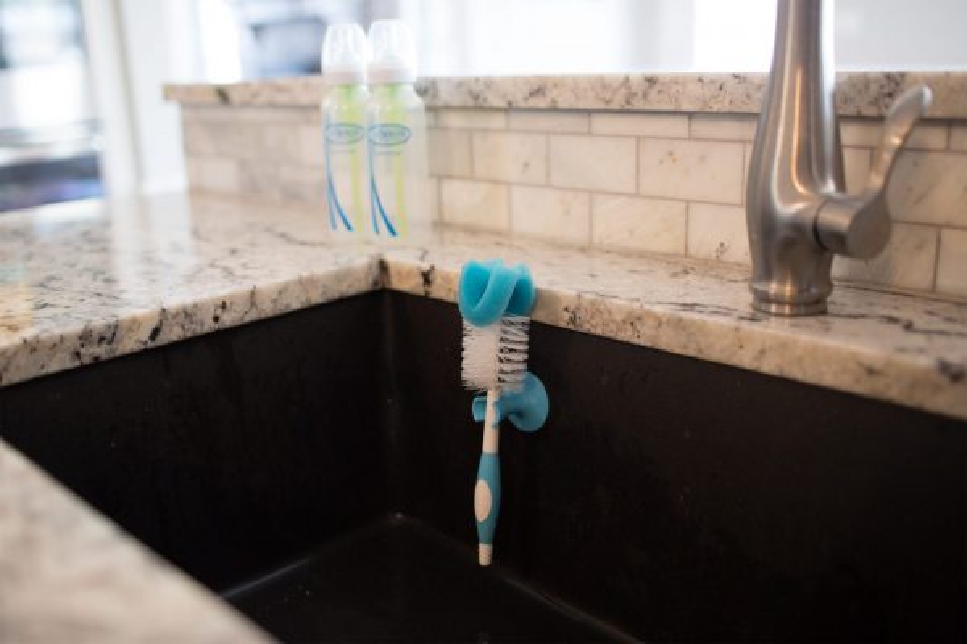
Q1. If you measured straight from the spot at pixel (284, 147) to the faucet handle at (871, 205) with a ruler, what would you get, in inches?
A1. 34.9 inches

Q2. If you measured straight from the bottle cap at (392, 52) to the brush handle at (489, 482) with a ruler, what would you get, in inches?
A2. 16.5 inches

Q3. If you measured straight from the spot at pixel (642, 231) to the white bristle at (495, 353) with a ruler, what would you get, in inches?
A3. 8.7 inches

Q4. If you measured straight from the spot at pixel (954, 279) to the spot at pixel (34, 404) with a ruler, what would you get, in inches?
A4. 28.3 inches

